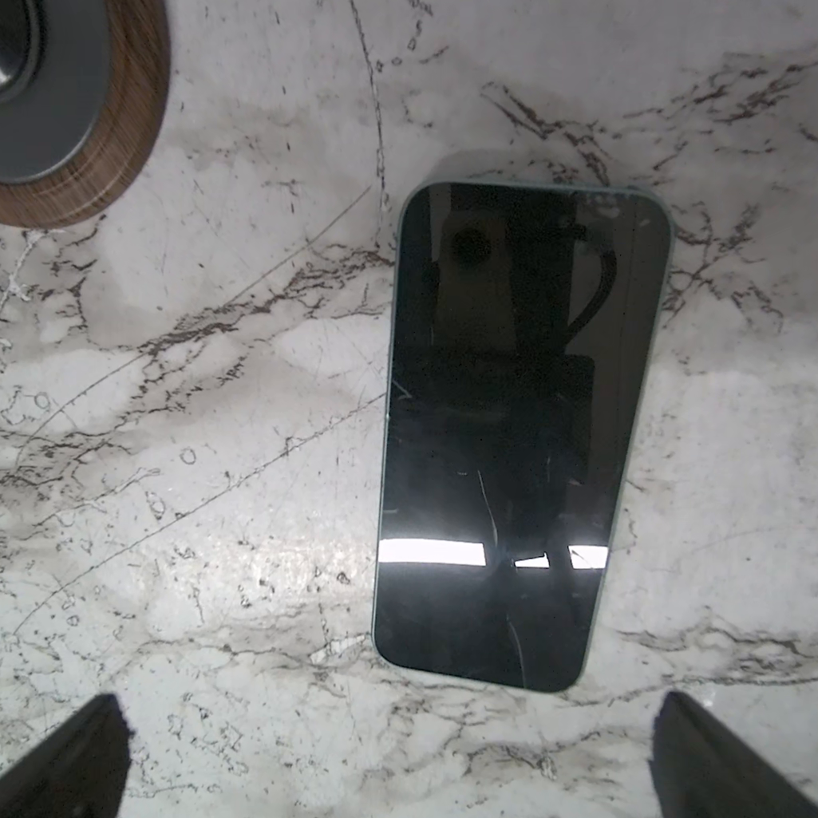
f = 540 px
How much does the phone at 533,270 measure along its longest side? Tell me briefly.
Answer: I'd say 144 millimetres.
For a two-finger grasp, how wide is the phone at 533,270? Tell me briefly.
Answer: 70 millimetres, roughly.
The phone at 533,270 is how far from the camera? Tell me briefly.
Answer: That's 143 millimetres.
